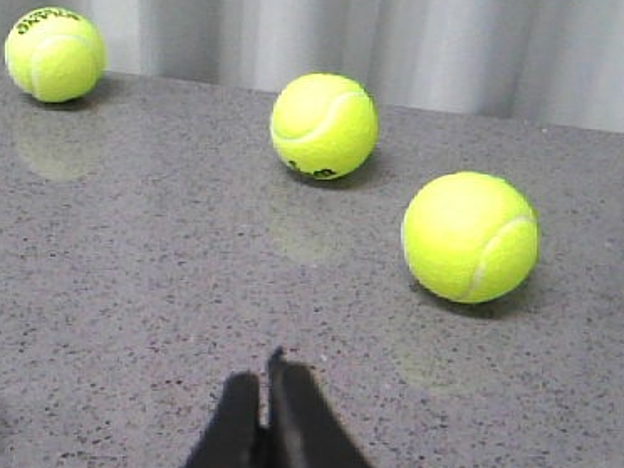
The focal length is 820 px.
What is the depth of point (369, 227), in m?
0.48
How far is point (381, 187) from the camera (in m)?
0.53
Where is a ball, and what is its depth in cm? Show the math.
Location: (470, 232)
Edges: (401, 237), (537, 237)
Size in pixels = 537 − 401 = 136 px
Physical size ≈ 6.5 cm
Distance = focal length × physical size ÷ size in pixels = 820 × 6.5 ÷ 136 = 39.2 cm
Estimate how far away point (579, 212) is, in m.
0.52
